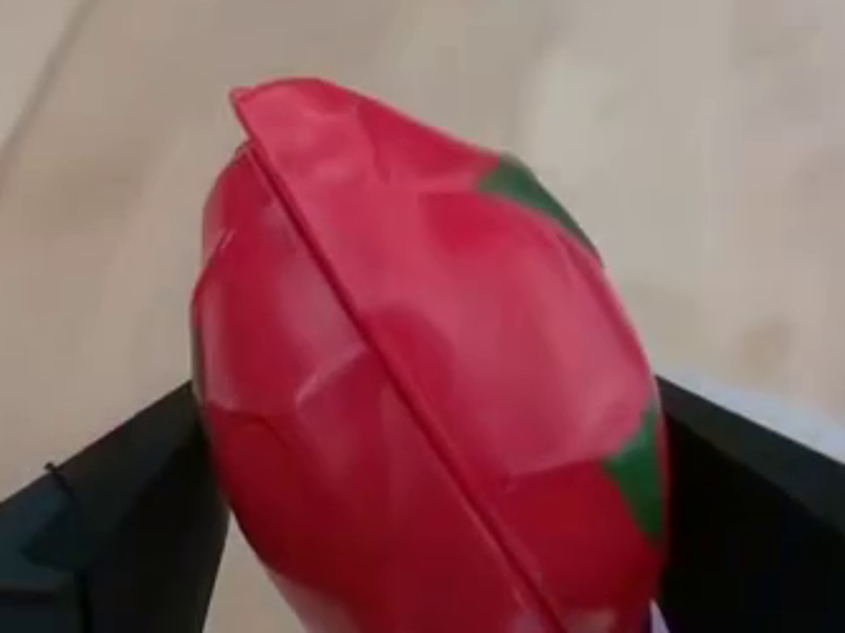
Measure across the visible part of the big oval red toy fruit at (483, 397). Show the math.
Actual span ≈ 4.3 cm
Edge pixels: (201, 397), (653, 397)
Span in the image = 653 − 201 = 452 px
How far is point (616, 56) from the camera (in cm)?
38.1
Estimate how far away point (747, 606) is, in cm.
7.4
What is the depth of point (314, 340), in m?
0.072
